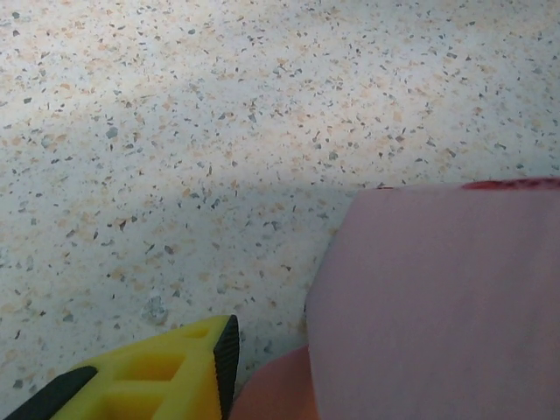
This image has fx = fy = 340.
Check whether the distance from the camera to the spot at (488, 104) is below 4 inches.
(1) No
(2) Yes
(1)
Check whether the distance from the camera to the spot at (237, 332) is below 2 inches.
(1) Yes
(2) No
(2)
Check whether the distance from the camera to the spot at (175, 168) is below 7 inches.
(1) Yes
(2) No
(1)
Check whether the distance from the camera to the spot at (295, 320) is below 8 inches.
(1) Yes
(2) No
(1)
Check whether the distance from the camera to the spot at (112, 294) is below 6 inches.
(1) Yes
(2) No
(1)
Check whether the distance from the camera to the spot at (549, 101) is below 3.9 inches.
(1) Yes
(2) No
(2)
